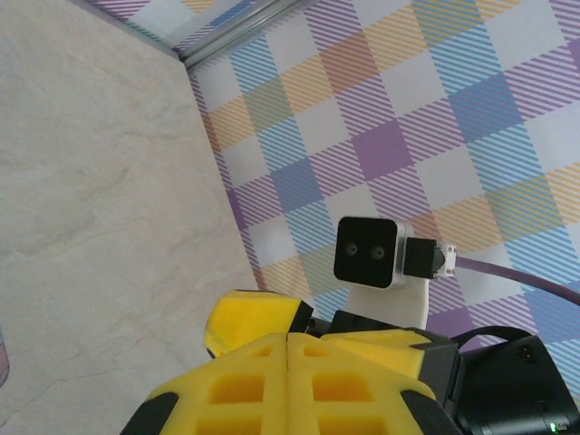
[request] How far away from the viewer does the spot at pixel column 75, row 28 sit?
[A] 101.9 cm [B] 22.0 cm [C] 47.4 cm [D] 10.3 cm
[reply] C
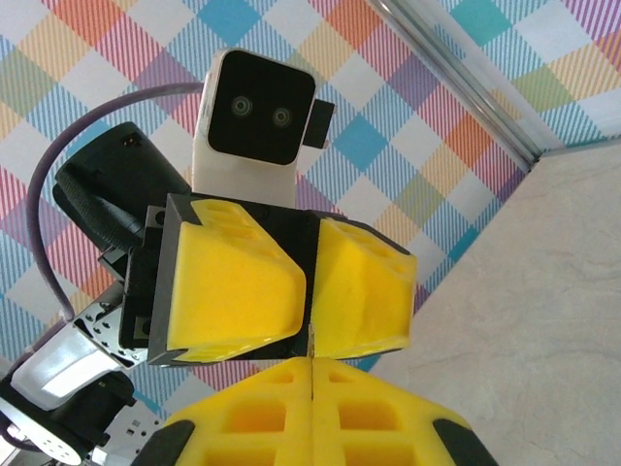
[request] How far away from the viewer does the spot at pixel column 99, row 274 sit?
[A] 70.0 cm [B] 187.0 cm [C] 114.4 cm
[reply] A
